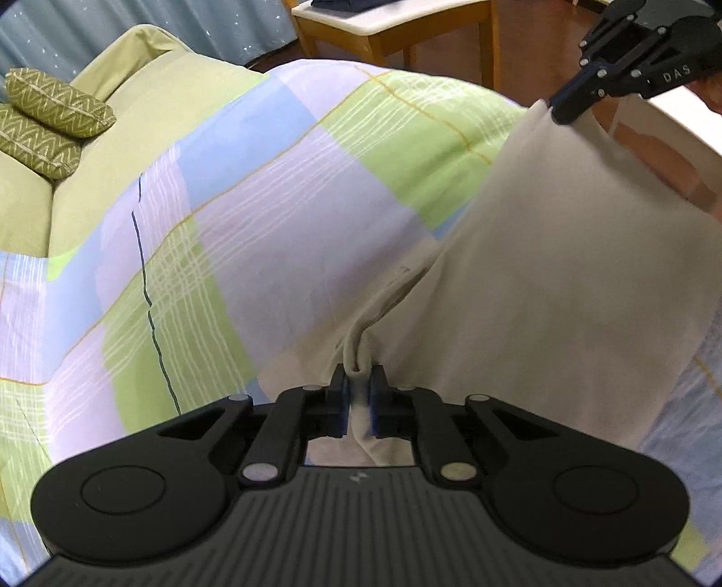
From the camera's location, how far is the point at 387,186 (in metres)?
0.208

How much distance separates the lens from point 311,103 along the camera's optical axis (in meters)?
0.260

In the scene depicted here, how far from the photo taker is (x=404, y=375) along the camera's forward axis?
151 mm

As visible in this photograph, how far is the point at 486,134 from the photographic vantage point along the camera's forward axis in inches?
8.43

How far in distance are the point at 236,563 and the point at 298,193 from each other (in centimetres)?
21.7

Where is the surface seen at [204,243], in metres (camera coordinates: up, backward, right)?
(0.038, -0.220, -0.114)

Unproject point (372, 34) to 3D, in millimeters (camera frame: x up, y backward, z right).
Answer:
(469, -470, 14)

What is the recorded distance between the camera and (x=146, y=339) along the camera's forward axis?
0.642 feet

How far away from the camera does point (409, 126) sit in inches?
8.90

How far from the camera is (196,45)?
1014 millimetres

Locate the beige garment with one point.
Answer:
(541, 307)

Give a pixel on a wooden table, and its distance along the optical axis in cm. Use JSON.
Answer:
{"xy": [392, 22], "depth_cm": 46.7}

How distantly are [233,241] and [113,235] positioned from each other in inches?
5.74

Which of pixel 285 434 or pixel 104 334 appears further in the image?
pixel 104 334

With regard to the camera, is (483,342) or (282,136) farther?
(282,136)

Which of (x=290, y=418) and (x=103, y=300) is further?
(x=103, y=300)

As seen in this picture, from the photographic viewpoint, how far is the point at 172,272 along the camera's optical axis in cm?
21.6

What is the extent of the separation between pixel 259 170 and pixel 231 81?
409mm

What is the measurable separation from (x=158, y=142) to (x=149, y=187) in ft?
0.804
